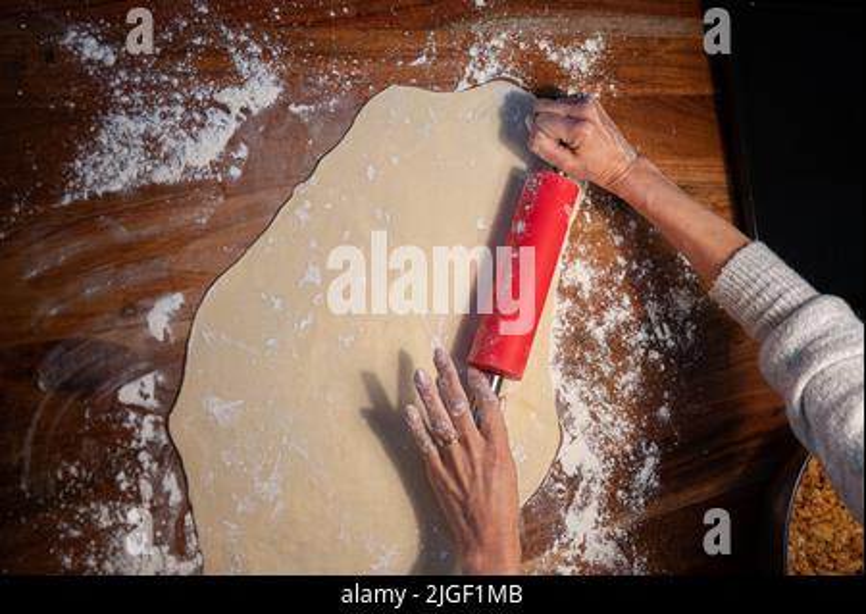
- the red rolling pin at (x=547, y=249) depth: 47 inches
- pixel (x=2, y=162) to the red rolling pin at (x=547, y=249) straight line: 24 inches
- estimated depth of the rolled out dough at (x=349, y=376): 47 inches
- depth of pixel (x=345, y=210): 48 inches
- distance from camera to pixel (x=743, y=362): 51 inches
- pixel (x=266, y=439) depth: 46 inches
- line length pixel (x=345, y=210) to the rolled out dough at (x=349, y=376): 7 inches
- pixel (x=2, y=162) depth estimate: 46 inches
